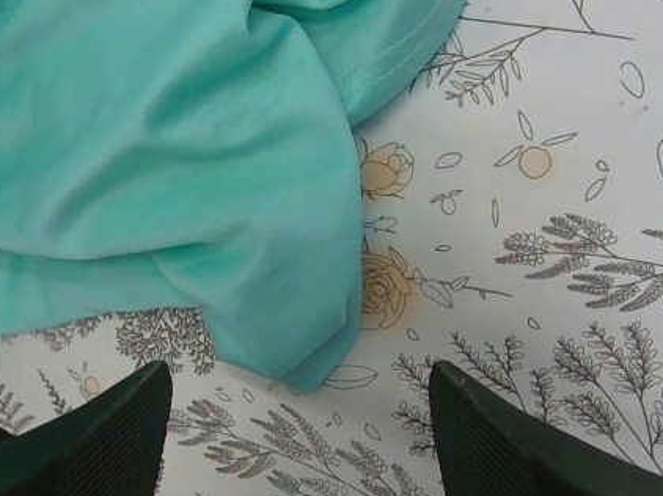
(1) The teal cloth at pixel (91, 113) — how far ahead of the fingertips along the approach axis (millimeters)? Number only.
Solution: 81
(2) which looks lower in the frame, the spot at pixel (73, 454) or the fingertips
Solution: the spot at pixel (73, 454)
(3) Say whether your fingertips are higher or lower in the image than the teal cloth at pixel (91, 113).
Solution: lower
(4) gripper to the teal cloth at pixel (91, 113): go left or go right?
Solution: left
